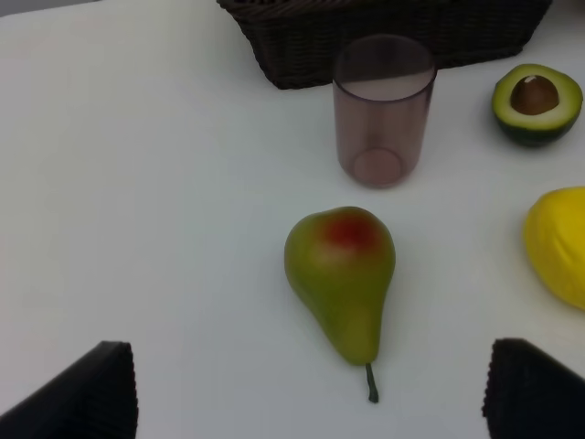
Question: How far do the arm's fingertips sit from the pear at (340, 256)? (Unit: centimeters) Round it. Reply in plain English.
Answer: The gap between the jaw tips and the pear at (340, 256) is about 21 centimeters.

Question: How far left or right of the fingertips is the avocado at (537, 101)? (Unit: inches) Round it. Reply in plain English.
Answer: The lateral move that lines the hand up with the avocado at (537, 101) is 7 inches to the right.

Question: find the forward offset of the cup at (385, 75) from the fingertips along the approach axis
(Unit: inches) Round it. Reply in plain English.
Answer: The approach depth from the fingertips to the cup at (385, 75) is about 12 inches.

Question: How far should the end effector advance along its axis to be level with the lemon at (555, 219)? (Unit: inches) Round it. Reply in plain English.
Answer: The remaining forward travel before the fingers are even with the lemon at (555, 219) is 9 inches.

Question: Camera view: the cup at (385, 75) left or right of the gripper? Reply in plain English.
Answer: Relative to my fingers, the cup at (385, 75) is on my right.

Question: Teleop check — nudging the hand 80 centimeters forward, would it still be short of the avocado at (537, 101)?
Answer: nope

